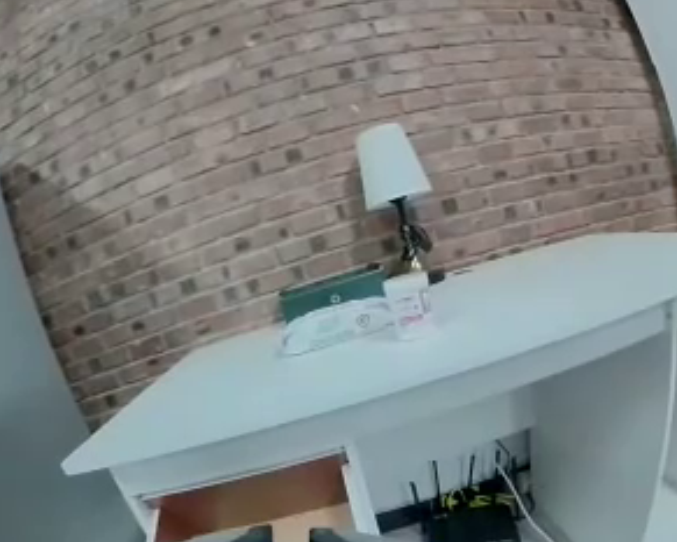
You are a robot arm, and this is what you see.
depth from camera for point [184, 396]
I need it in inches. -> 19.2
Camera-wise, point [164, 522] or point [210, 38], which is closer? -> point [164, 522]
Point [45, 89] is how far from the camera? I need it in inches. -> 33.6
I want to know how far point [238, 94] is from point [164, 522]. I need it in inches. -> 40.5
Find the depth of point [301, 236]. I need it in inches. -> 38.2
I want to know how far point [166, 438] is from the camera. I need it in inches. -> 13.6
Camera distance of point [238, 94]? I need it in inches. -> 37.1
